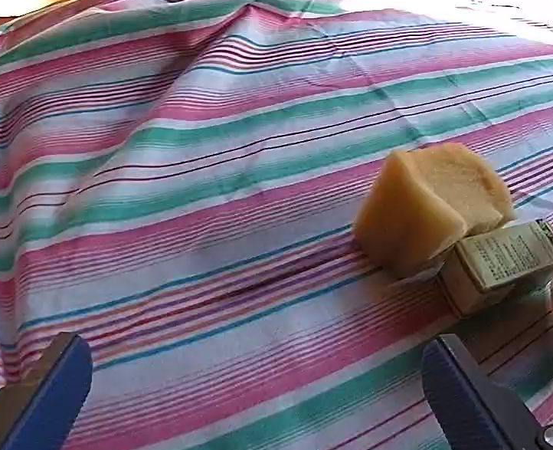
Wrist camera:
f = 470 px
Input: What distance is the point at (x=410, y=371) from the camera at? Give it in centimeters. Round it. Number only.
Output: 21
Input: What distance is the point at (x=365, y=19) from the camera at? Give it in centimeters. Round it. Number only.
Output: 42
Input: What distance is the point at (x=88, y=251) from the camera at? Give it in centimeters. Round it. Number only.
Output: 23
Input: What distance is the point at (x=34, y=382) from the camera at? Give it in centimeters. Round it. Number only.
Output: 9
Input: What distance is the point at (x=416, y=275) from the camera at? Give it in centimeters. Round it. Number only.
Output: 25
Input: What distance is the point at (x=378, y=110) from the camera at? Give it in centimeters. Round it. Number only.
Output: 33
